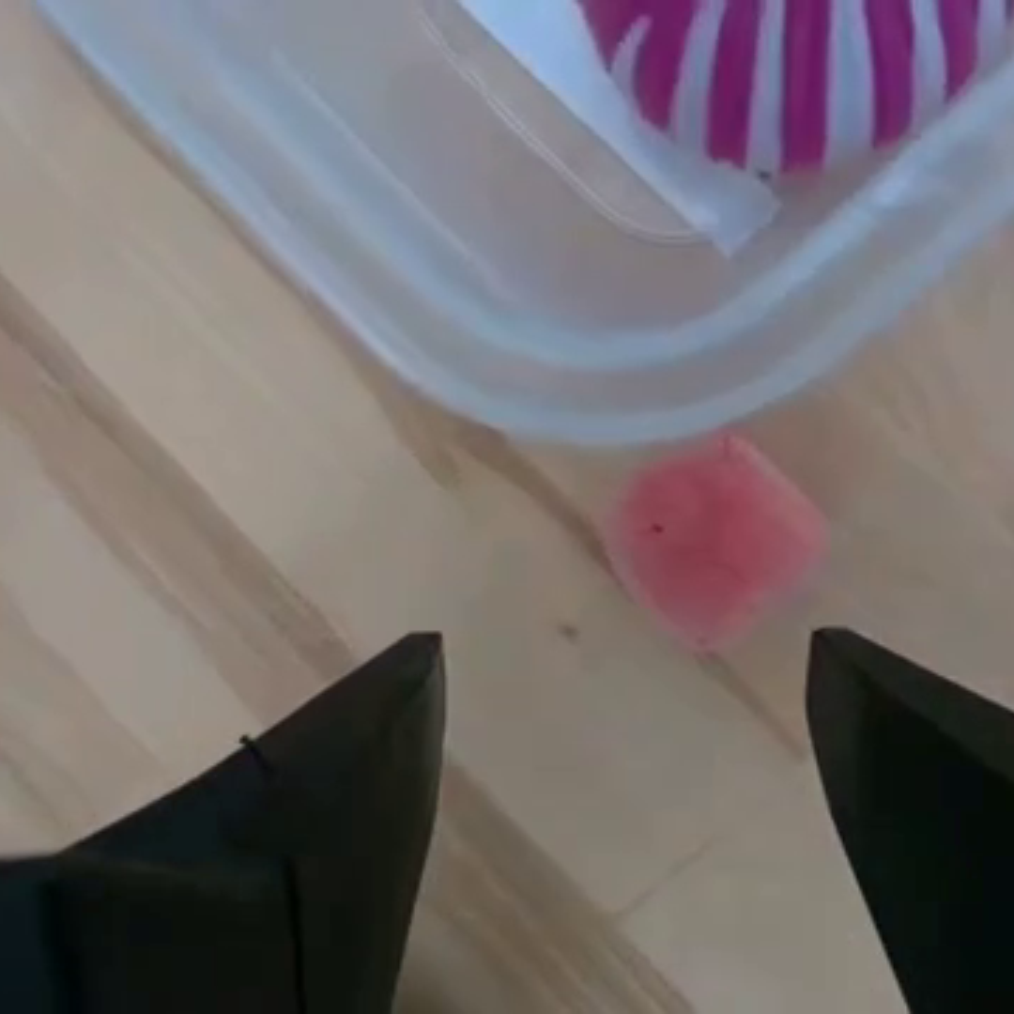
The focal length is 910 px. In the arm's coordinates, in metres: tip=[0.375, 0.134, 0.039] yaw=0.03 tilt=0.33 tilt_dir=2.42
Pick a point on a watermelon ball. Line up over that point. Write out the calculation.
Watermelon ball: at (716, 530)
Spot straight below the gripper: (652, 610)
Gap right in the picture ≈ 0.009 m
Gap up in the picture ≈ 0.013 m
Picture right, in the arm's axes = (cos(yaw), sin(yaw)) = (cos(0.03), sin(0.03)) = (1.000, 0.030)
Picture up, in the arm's axes = (-sin(yaw), cos(yaw)) = (-0.030, 1.000)
Move = gap right · picture right + gap up · picture up = 0.009 · (1.000, 0.030) + 0.013 · (-0.030, 1.000) = (0.009, 0.013) m
Target = tip + move = (0.375, 0.134) + (0.009, 0.013) = (0.384, 0.147) m
Length of the move = √(0.009² + 0.013²) = 0.016 m
Lined up to begin with (within 0.02 m)? 0.016 < 0.02, so yes
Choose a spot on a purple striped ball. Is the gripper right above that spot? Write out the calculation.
Purple striped ball: at (787, 83)
Spot straight below the gripper: (652, 610)
Gap right in the picture ≈ 0.017 m
Gap up in the picture ≈ 0.071 m
Picture right, in the arm's axes = (cos(yaw), sin(yaw)) = (cos(0.03), sin(0.03)) = (1.000, 0.030)
Picture up, in the arm's axes = (-sin(yaw), cos(yaw)) = (-0.030, 1.000)
Move = gap right · picture right + gap up · picture up = 0.017 · (1.000, 0.030) + 0.071 · (-0.030, 1.000) = (0.015, 0.072) m
Target = tip + move = (0.375, 0.134) + (0.015, 0.072) = (0.390, 0.206) m
Length of the move = √(0.015² + 0.072²) = 0.074 m
Lined up (within 0.02 m)? 0.074 ≥ 0.02, so no
